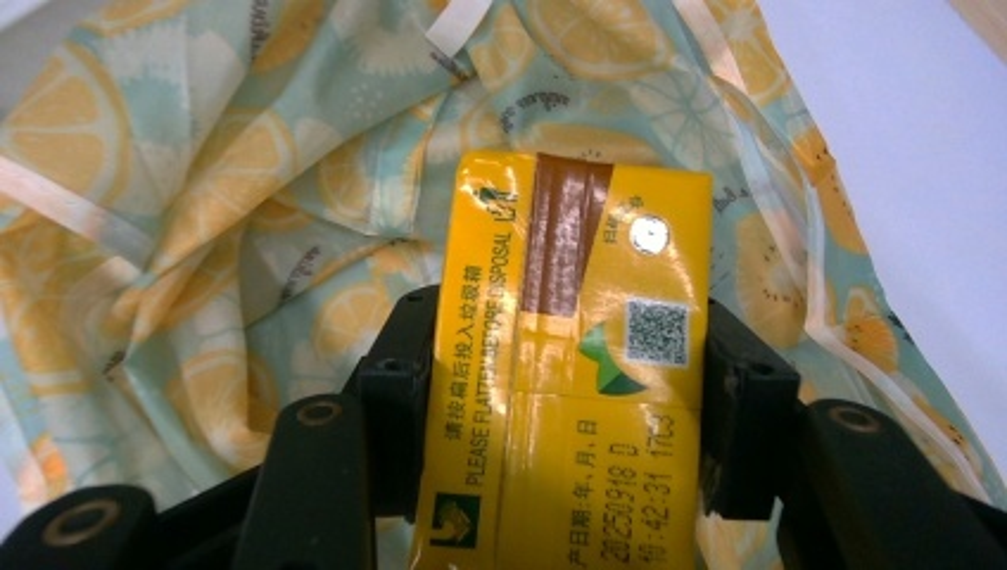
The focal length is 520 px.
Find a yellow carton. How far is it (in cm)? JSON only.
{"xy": [556, 490], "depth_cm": 7.5}
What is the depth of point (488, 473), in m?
0.076
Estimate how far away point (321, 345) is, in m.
0.173
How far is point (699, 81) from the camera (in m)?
0.156
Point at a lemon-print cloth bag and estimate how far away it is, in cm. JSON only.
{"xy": [238, 134], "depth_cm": 13.1}
